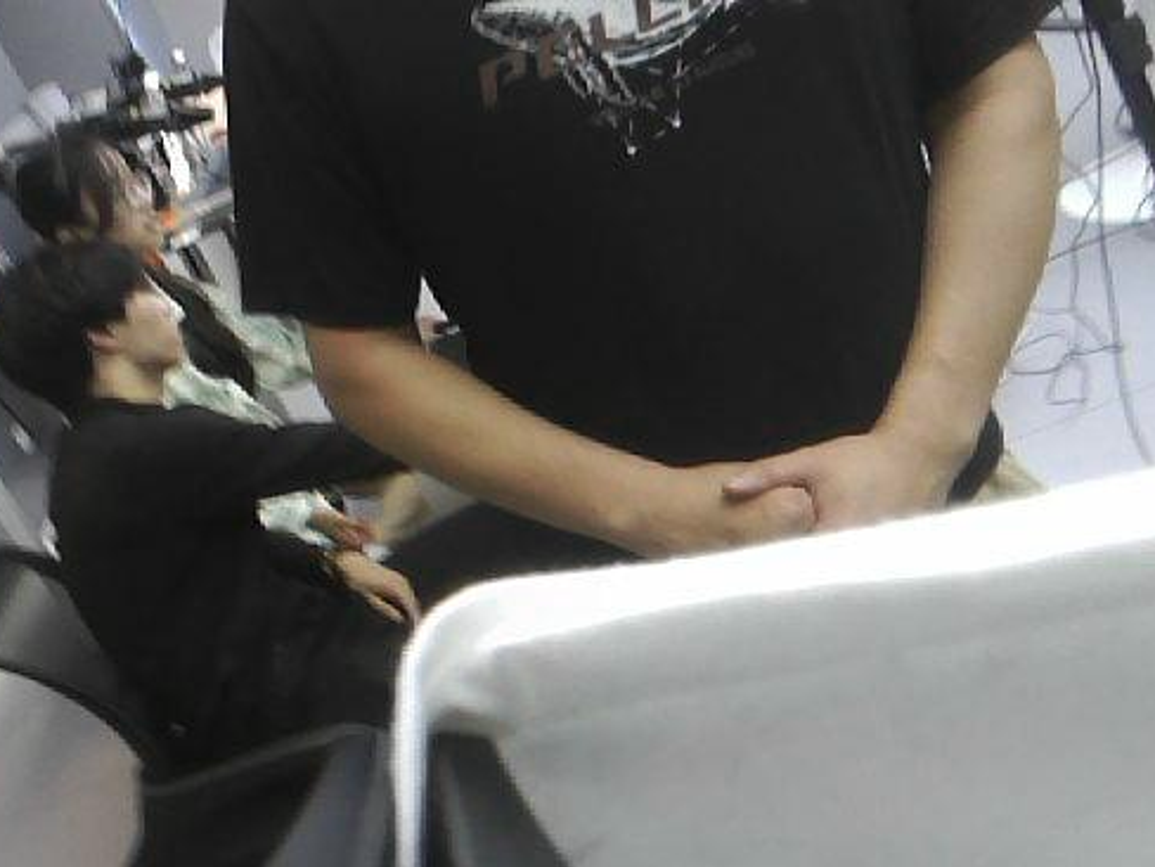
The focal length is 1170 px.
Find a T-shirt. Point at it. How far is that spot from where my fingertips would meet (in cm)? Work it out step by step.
Where the fingertips would meet: at (427, 817), depth ≈ 12.0 cm
T-shirt: at (661, 200), depth ≈ 74.7 cm
Forward = object depth - fingertip depth = 74.7 - 12.0 = 62.7 cm
Right of the fingertips ≈ 15.7 cm
Down from the fingertips ≈ -22.9 cm
Total distance = √(forward² + right² + down²) = √(62.7² + 15.7² + (-22.9)²) = 68.6 cm
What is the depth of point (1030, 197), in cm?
75.0
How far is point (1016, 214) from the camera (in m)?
0.747
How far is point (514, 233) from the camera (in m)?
0.768
